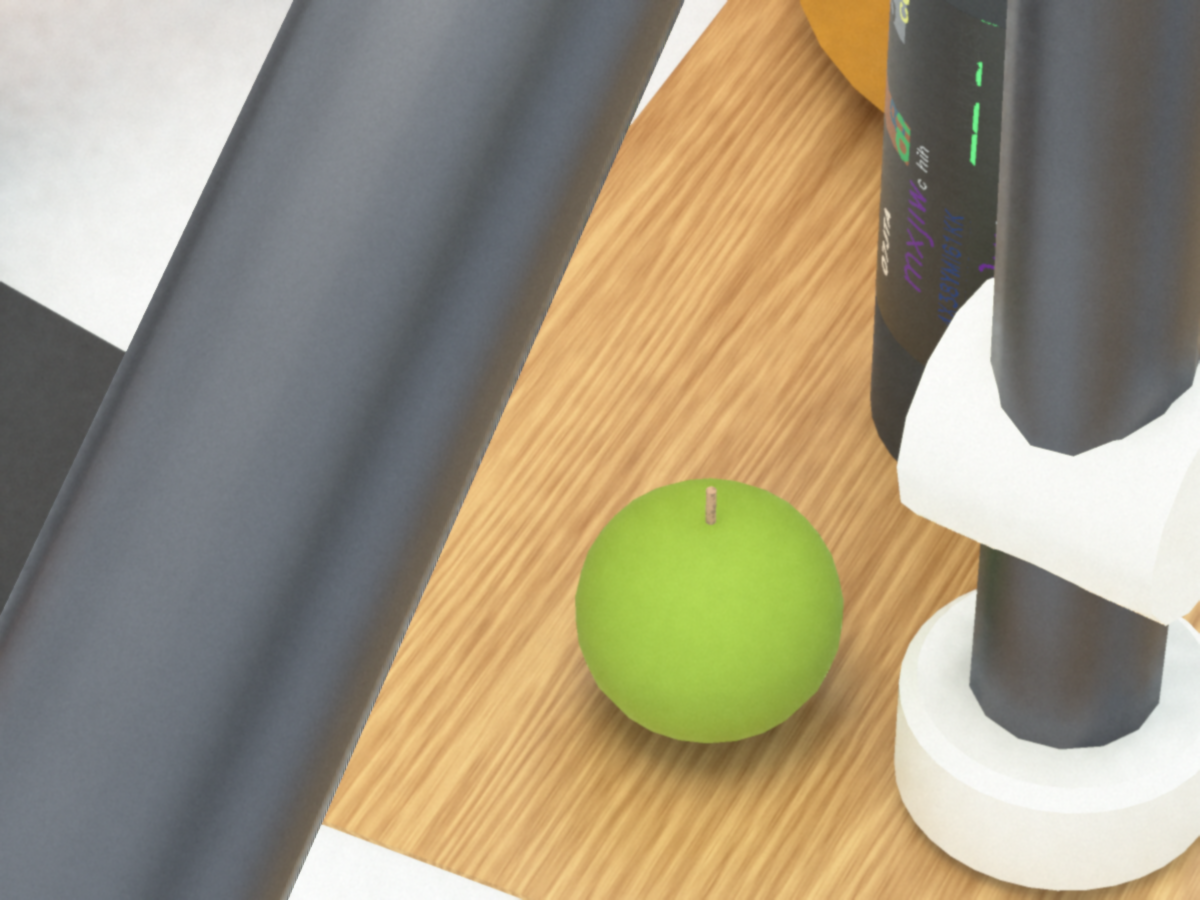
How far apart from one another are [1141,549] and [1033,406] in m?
0.04

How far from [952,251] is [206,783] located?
1.902 ft

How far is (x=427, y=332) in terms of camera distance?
1.686ft

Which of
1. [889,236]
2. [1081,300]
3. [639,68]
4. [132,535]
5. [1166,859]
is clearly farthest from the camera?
[889,236]

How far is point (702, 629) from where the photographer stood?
1001mm

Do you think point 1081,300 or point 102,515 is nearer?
point 102,515

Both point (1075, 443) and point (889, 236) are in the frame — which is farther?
point (889, 236)

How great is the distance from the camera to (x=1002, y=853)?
997 millimetres

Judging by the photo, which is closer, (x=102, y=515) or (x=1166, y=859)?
(x=102, y=515)

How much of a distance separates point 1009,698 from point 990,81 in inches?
5.77

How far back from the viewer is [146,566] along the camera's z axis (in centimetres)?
49.9

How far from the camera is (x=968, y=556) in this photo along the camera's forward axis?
1089mm

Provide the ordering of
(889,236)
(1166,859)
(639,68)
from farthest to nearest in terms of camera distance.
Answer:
(889,236) → (1166,859) → (639,68)

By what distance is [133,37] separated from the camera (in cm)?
125.3

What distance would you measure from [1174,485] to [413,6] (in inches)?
16.72

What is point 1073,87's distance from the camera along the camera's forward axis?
0.86 meters

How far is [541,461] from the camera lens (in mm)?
1116

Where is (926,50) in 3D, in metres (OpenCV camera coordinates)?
(0.078, -0.096, 1.020)

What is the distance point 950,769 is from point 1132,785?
0.04 m

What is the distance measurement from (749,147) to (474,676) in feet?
0.73

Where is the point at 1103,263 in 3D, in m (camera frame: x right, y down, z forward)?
(0.105, -0.039, 0.887)

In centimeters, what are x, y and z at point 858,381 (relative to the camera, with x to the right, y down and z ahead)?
(6.9, -1.8, 113.8)

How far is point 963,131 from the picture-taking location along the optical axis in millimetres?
1024
